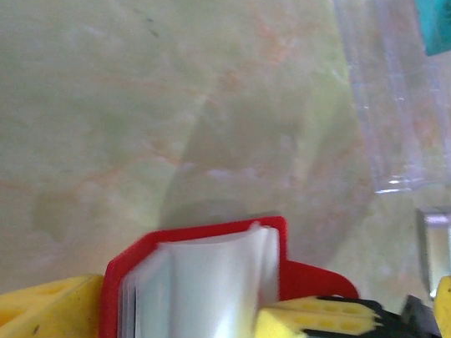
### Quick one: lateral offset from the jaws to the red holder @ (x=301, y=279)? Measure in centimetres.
Around 1.9 cm to the right.

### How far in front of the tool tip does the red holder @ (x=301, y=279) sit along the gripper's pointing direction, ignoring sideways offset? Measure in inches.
Looks like 3.1 in.

